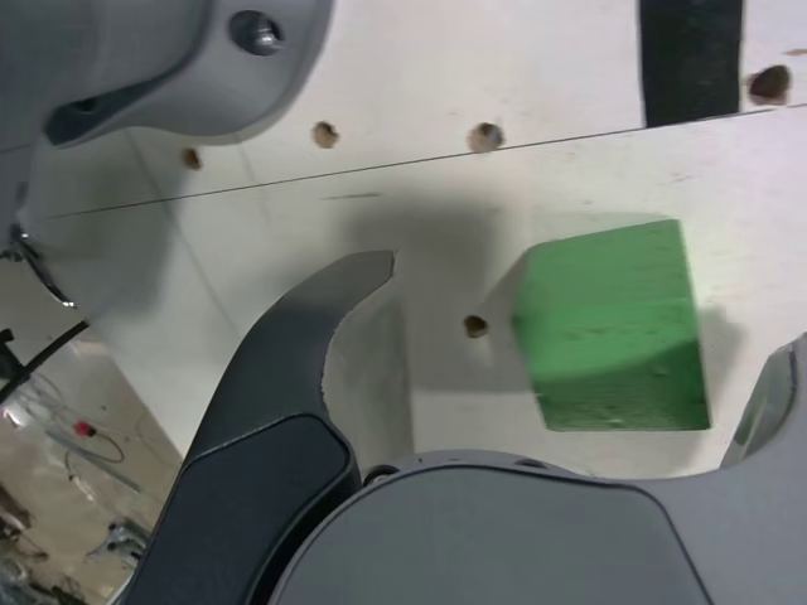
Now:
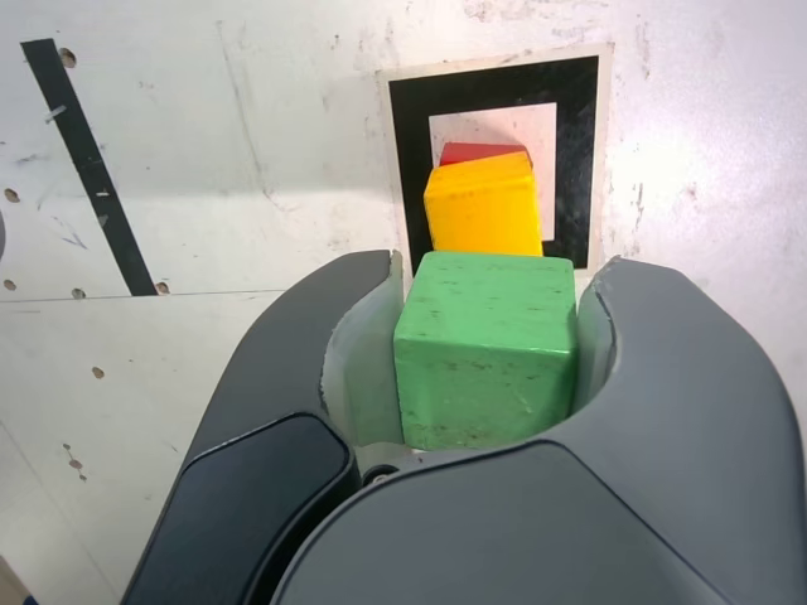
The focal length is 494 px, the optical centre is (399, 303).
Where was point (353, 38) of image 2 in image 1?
out of view
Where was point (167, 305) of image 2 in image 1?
[754, 146]
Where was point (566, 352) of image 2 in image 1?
moved
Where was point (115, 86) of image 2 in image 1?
out of view
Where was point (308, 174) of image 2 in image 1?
out of view
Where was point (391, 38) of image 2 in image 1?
out of view
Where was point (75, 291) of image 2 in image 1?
[482, 133]
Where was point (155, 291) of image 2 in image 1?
[735, 104]
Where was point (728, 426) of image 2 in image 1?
out of view
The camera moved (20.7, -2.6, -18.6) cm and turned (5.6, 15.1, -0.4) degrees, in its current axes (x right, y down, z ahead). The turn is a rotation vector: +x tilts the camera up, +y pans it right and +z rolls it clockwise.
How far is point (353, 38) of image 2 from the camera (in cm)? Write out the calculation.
Match in image 1: out of view, so can't triangulate
Estimated depth ≈ 23.2 cm
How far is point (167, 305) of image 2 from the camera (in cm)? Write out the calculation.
Match in image 1: (754, 146)
Lens distortion: small
With the camera's turn undone = (754, 146) rotated by (-5.6, -15.1, 0.4) degrees = (580, 216)
Shift in x = 580 − 167 = 413 px
Pixels from centre = 580 − 399 = 181 px
Depth = (focal length × move right − pixels from centre × move ahead) ÷ shift = (494 × 20.7 − 181 × (-18.6)) ÷ 413 = (10225.8 − (-3366.6)) ÷ 413 = 13592.4 ÷ 413 = 32.9 cm
